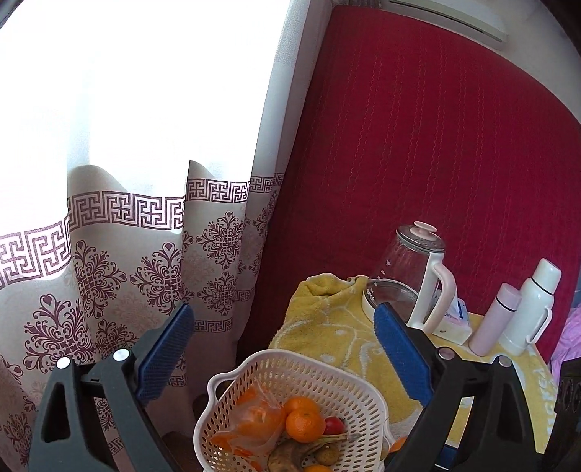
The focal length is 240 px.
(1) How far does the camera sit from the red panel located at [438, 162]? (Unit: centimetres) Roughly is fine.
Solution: 76 cm
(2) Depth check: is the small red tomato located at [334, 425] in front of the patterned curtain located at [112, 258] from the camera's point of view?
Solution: yes
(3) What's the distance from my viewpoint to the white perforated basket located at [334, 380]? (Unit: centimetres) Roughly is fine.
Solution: 23 cm
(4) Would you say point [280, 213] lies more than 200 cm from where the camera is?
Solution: no
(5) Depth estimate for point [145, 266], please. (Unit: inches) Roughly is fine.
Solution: 13 in
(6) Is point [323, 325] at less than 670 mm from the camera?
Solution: yes
